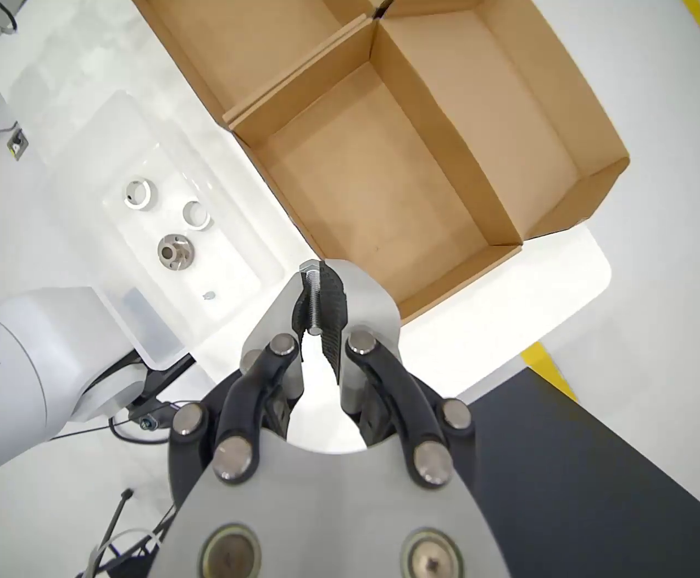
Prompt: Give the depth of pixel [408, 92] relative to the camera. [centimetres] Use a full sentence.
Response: Along the camera's viewing axis, pixel [408, 92] is 31.4cm out.

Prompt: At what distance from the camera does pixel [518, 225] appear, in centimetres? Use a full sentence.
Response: The distance between the lens and pixel [518, 225] is 30.9cm.

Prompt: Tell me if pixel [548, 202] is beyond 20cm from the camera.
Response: yes

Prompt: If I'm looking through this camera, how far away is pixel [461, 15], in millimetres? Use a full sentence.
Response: The camera is separated from pixel [461, 15] by 338mm.

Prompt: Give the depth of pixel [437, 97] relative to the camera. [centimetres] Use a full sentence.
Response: The range from the camera to pixel [437, 97] is 28.8cm.

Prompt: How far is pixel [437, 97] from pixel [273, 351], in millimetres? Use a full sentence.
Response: Going straight from pixel [437, 97] to pixel [273, 351] covers 337mm.

